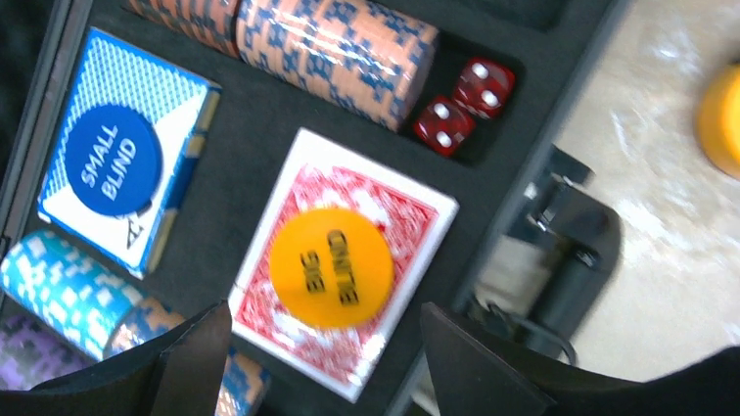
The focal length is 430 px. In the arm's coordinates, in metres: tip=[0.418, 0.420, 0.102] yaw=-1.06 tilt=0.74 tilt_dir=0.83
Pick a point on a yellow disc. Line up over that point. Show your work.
Yellow disc: at (332, 263)
Where the gripper would land: (338, 294)
Gap right in the image ≈ -0.003 m
Gap up in the image ≈ 0.012 m
Image right, in the arm's axes = (cos(yaw), sin(yaw)) = (cos(-1.06), sin(-1.06)) = (0.489, -0.872)
Image up, in the arm's axes = (-sin(yaw), cos(yaw)) = (0.872, 0.489)
Move = gap right × image right + gap up × image up = -0.003 × (0.489, -0.872) + 0.012 × (0.872, 0.489) = (0.009, 0.008) m
Target = tip + move = (0.418, 0.420) + (0.009, 0.008) = (0.427, 0.428) m
Distance to move = √(0.009² + 0.008²) = 0.012 m
Lined up already (within 0.02 m)? 0.012 < 0.02, so yes
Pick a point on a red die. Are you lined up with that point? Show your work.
Red die: at (487, 79)
Where the gripper would land: (338, 294)
Gap right in the image ≈ 0.054 m
Gap up in the image ≈ 0.081 m
Image right, in the arm's axes = (cos(yaw), sin(yaw)) = (cos(-1.06), sin(-1.06)) = (0.489, -0.872)
Image up, in the arm's axes = (-sin(yaw), cos(yaw)) = (0.872, 0.489)
Move = gap right × image right + gap up × image up = 0.054 × (0.489, -0.872) + 0.081 × (0.872, 0.489) = (0.097, -0.007) m
Target = tip + move = (0.418, 0.420) + (0.097, -0.007) = (0.515, 0.413) m
Distance to move = √(0.097² + (-0.007)²) = 0.097 m
Lined up (within 0.02 m)? 0.097 ≥ 0.02, so no
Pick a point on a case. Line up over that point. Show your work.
Case: at (525, 14)
Where the gripper would land: (338, 294)
Gap right in the image ≈ 0.068 m
Gap up in the image ≈ 0.107 m
Image right, in the arm's axes = (cos(yaw), sin(yaw)) = (cos(-1.06), sin(-1.06)) = (0.489, -0.872)
Image up, in the arm's axes = (-sin(yaw), cos(yaw)) = (0.872, 0.489)
Move = gap right × image right + gap up × image up = 0.068 × (0.489, -0.872) + 0.107 × (0.872, 0.489) = (0.127, -0.007) m
Target = tip + move = (0.418, 0.420) + (0.127, -0.007) = (0.545, 0.413) m
Distance to move = √(0.127² + (-0.007)²) = 0.127 m
Lined up already (within 0.02 m)? 0.127 ≥ 0.02, so no
